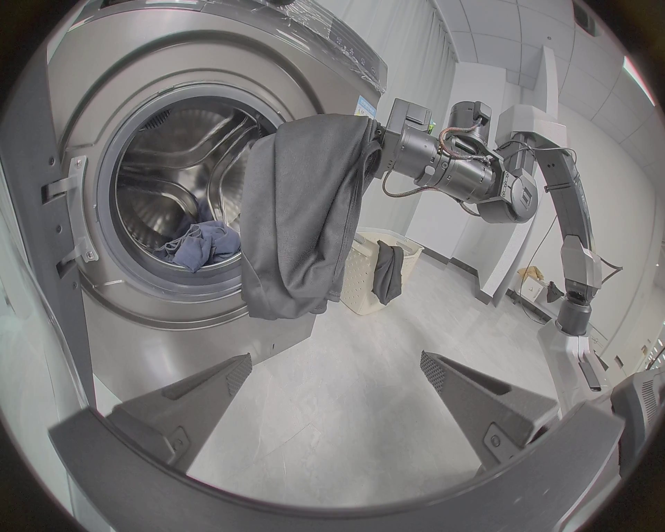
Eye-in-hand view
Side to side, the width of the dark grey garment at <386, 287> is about 10 cm.
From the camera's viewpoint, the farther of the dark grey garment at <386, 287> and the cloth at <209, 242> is the dark grey garment.
